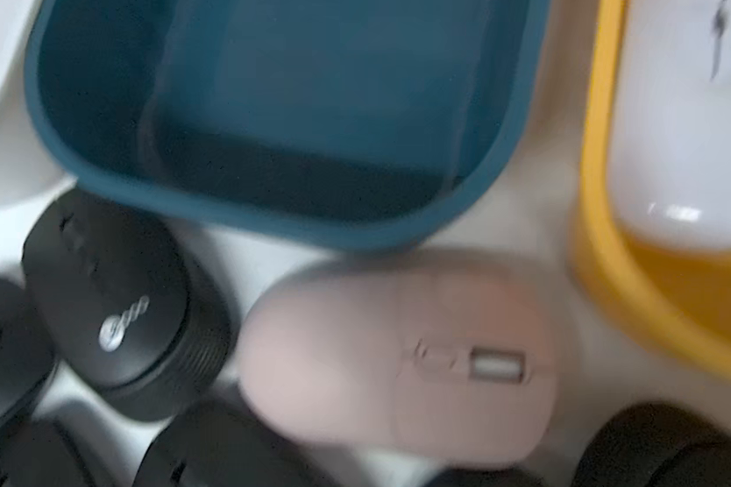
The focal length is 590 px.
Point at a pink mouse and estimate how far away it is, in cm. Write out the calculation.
Pixel: (408, 357)
Opposite edges: (242, 329), (558, 374)
Size in pixels = √((558 - 242)² + (374 - 329)²) = 319 px
Physical size ≈ 10.6 cm
Distance from the camera = focal length · physical size / size in pixels = 590 · 10.6 / 319 = 19.6 cm
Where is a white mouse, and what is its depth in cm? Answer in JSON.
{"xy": [706, 116], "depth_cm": 19.5}
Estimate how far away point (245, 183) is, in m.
0.243
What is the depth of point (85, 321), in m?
0.212
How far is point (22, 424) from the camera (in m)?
0.223
